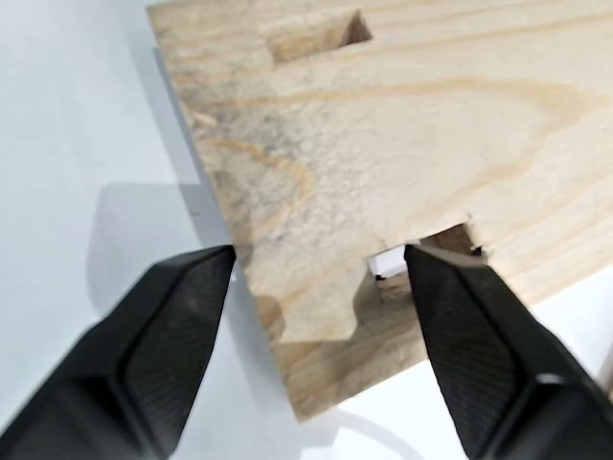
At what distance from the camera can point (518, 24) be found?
0.124 metres

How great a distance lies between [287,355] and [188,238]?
0.073m

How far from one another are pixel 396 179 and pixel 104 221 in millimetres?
124

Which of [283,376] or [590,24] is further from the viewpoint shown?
[590,24]

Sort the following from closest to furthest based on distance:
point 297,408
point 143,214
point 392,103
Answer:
1. point 297,408
2. point 392,103
3. point 143,214

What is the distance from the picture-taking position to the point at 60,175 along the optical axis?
12.9 cm

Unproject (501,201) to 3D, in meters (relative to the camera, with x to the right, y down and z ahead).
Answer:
(0.070, -0.015, 0.108)

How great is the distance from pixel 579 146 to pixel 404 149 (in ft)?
0.247

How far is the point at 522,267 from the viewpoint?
105mm

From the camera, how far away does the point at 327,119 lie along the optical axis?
104 millimetres

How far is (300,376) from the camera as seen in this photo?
0.294 feet

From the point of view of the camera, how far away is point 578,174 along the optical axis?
0.114 m

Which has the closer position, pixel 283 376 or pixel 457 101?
pixel 283 376

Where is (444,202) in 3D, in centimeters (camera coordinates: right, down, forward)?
(4.8, -1.5, 10.5)

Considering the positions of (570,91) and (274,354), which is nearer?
(274,354)

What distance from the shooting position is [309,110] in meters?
0.104

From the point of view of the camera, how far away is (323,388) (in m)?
0.090

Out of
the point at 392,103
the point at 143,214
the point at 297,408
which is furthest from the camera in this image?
the point at 143,214

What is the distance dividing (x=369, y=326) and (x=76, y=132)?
154 millimetres

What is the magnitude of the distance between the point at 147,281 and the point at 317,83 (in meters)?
0.087

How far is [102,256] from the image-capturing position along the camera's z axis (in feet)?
0.410

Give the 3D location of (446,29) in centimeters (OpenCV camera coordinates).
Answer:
(5.5, -8.7, 11.8)

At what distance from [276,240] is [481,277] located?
59mm
